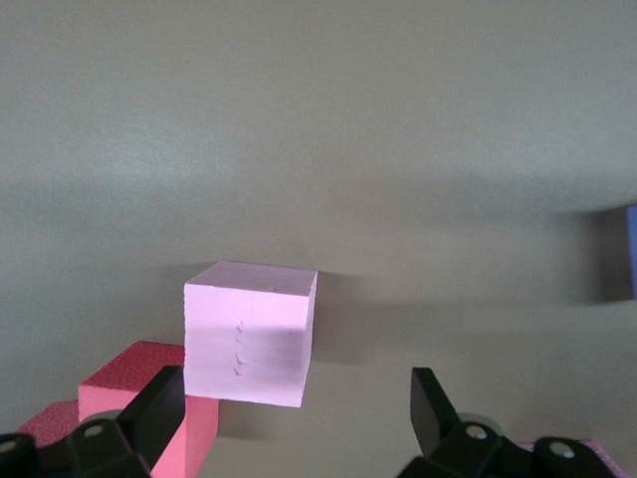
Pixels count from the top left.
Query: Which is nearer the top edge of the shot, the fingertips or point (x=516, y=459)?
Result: the fingertips
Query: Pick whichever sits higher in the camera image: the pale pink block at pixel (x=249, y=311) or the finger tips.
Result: the pale pink block at pixel (x=249, y=311)
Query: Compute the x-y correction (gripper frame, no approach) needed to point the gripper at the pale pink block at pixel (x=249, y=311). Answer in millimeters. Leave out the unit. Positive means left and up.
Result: [26, 26]
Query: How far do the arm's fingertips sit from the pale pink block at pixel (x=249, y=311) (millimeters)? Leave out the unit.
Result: 48
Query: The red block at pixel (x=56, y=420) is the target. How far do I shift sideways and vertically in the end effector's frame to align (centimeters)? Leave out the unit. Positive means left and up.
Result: [16.2, -6.0]
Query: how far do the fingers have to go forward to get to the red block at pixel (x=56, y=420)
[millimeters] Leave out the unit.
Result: 79
